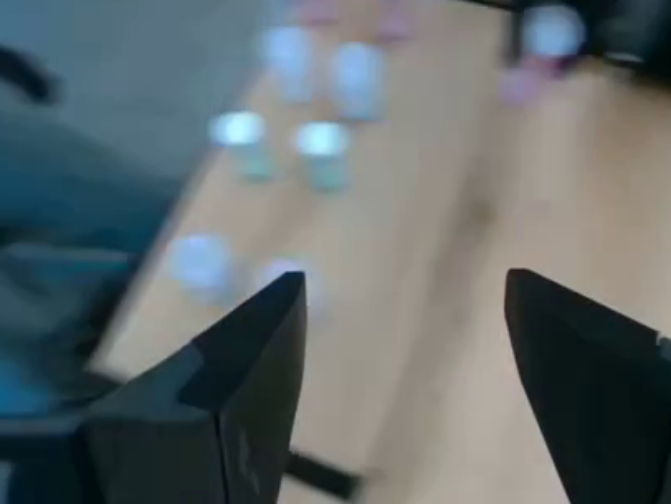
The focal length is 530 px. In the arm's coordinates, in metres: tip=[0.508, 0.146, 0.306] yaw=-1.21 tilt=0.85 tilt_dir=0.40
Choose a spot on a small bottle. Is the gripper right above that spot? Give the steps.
Small bottle: pixel (238, 126)
Going straight down, the gripper lands at: (401, 430)
Gap right in the image: about -0.113 m
Gap up in the image: about 0.190 m
Image right, in the arm's axes = (cos(yaw), sin(yaw)) = (cos(-1.21), sin(-1.21)) = (0.353, -0.936)
Image up, in the arm's axes = (-sin(yaw), cos(yaw)) = (0.936, 0.353)
Move = gap right * image right + gap up * image up = -0.113 * (0.353, -0.936) + 0.190 * (0.936, 0.353) = (0.138, 0.173) m
Target = tip + move = (0.508, 0.146) + (0.138, 0.173) = (0.646, 0.319) m
Distance to move = sqrt(0.138^2 + 0.173^2) = 0.221 m
Lined up (within 0.02 m)? 0.221 >= 0.02, so no
